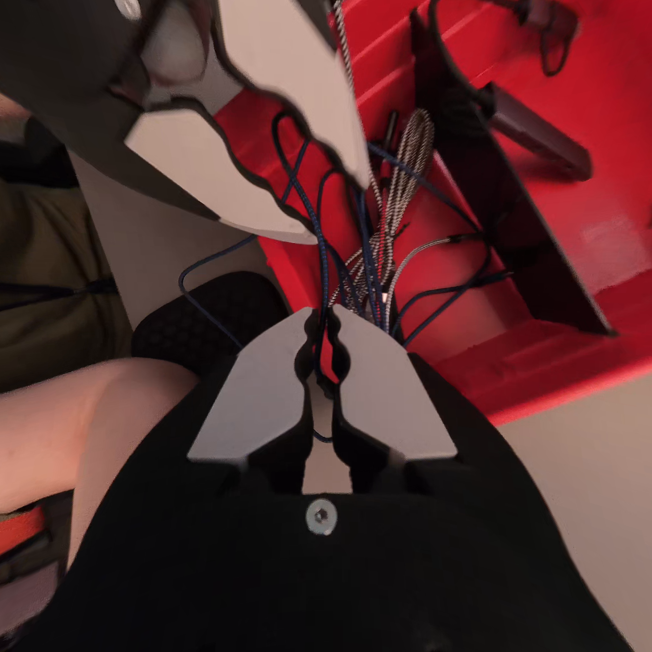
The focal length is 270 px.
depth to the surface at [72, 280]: 34.5 centimetres
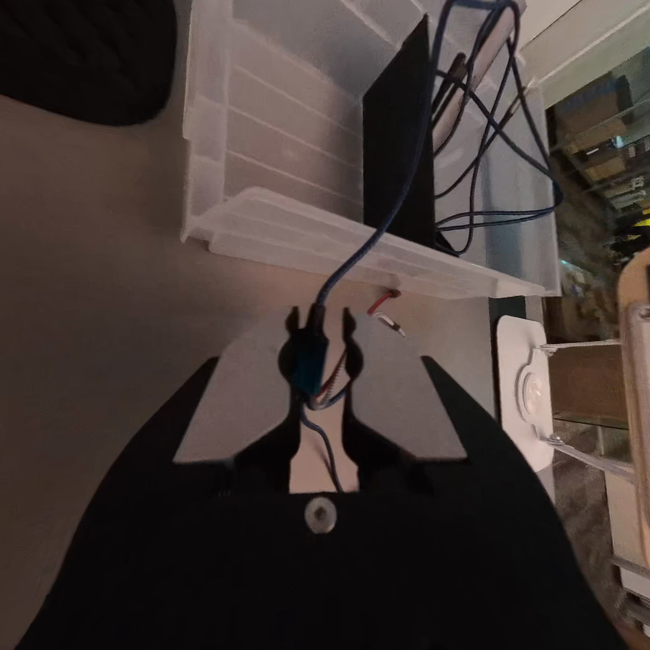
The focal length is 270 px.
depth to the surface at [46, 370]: 13.3 centimetres
